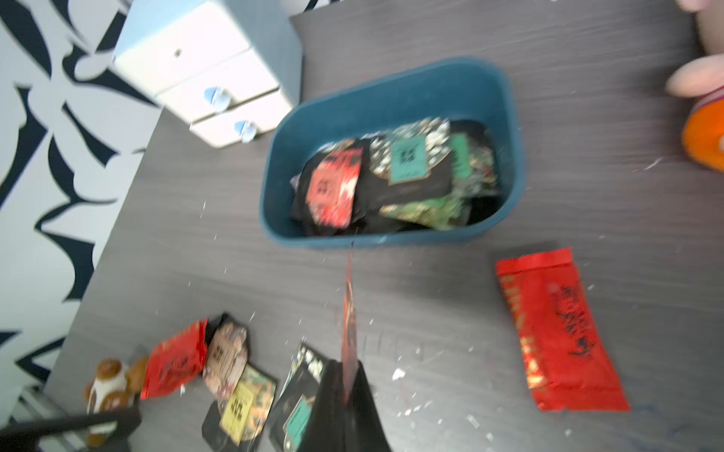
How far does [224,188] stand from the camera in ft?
1.35

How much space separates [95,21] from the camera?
0.51 m

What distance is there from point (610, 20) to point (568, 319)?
0.948 ft

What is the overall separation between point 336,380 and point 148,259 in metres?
0.49

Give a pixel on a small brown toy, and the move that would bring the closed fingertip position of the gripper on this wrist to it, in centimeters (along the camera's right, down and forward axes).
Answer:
(109, 381), offset (-31.1, 13.5, 23.2)

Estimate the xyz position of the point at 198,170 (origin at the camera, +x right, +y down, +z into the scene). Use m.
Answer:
(-0.271, -0.095, 0.454)

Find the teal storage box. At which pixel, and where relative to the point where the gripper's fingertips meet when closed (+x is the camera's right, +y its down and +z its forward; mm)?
[392, 90], offset (44, -185, 170)

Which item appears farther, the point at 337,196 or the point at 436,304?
the point at 337,196

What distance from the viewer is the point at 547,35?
0.28 meters

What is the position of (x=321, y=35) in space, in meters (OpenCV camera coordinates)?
(-0.049, -0.308, 0.435)

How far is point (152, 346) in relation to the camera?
366mm

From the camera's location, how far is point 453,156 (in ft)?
0.78

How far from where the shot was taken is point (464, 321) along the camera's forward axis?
0.743ft

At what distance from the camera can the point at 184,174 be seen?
46.7 cm

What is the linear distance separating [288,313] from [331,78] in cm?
32.6

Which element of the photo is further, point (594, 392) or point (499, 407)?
point (499, 407)

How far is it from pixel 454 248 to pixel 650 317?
0.14 metres

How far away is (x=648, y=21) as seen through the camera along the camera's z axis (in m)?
0.24

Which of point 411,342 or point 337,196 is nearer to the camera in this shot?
point 411,342
